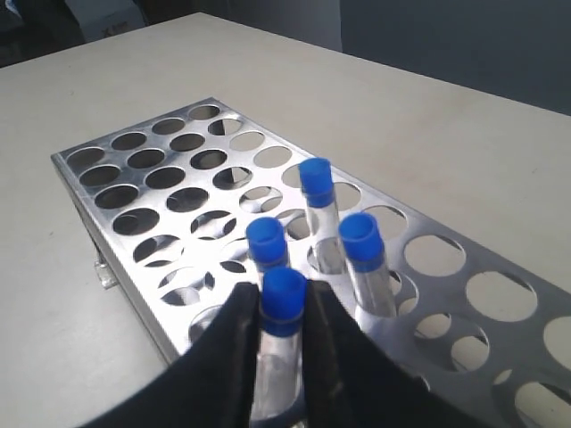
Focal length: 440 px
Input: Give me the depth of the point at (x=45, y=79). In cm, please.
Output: I'd estimate 64.4 centimetres.
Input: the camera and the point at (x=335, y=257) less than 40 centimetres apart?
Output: yes
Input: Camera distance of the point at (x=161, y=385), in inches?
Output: Its depth is about 2.8 inches.
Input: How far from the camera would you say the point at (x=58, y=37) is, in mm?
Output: Approximately 1577 millimetres.
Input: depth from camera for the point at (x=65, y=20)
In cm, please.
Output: Its depth is about 142.7 centimetres.
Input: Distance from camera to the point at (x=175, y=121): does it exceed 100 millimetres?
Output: yes
